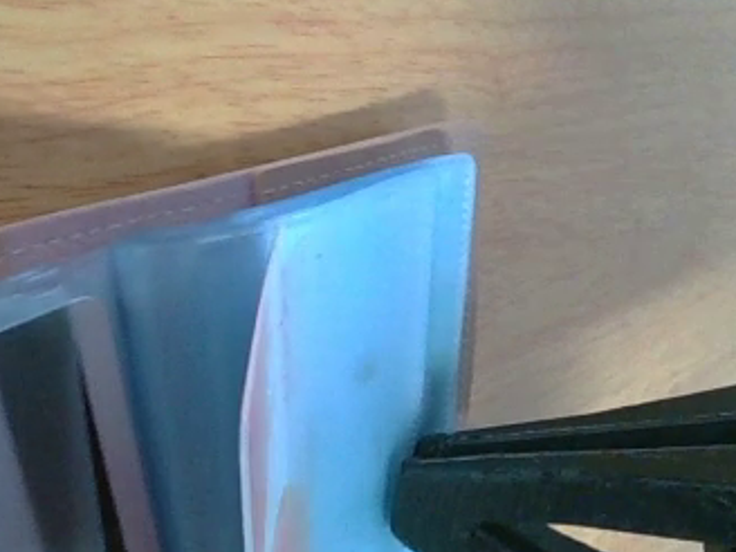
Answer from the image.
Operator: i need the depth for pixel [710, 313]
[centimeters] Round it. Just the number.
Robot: 33
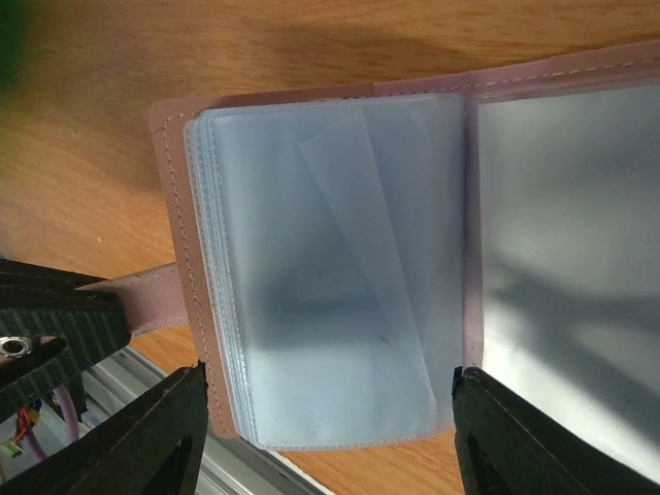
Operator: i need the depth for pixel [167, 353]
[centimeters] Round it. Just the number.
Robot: 23
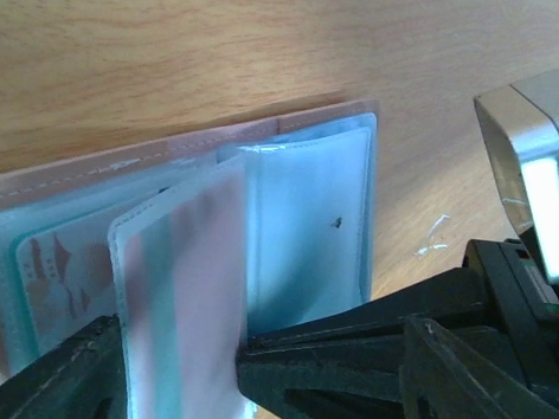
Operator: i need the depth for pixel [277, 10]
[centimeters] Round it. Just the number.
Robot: 14
